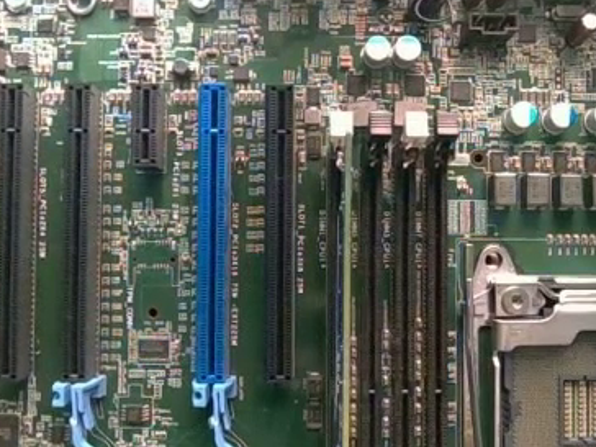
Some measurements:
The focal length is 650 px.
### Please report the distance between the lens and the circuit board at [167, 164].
Approximately 8.2in.

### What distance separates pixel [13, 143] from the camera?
Roughly 7.9in from the viewpoint.

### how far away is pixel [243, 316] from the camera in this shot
Depth: 8.1in.

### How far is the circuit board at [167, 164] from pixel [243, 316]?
About 2.1in apart.

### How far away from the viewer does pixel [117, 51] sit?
I'd estimate 8.3in.

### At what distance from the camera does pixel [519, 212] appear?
About 8.1in from the camera.

